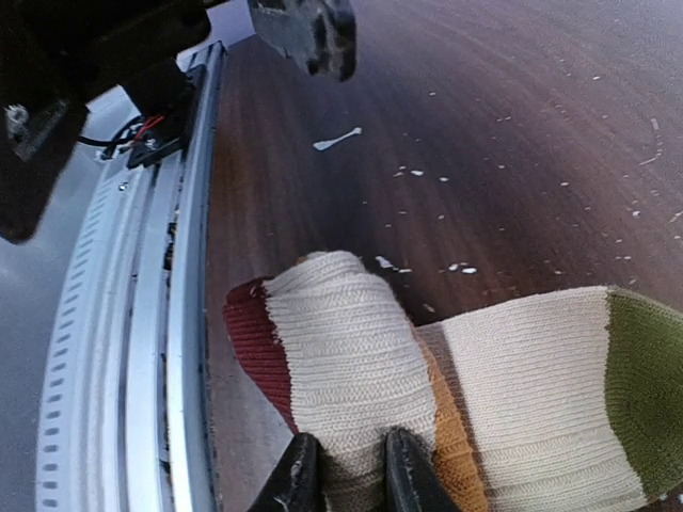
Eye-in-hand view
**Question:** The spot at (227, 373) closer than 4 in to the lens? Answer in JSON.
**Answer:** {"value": false}

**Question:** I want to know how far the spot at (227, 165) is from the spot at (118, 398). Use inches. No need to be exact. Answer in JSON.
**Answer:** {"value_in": 7}

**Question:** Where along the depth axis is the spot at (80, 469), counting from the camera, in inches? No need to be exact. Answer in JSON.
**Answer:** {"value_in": 5}

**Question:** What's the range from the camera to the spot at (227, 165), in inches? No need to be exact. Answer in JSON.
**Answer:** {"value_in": 10}

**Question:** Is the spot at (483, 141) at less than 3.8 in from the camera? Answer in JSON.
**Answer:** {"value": false}

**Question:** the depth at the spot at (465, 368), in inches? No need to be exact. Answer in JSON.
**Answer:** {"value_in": 4}

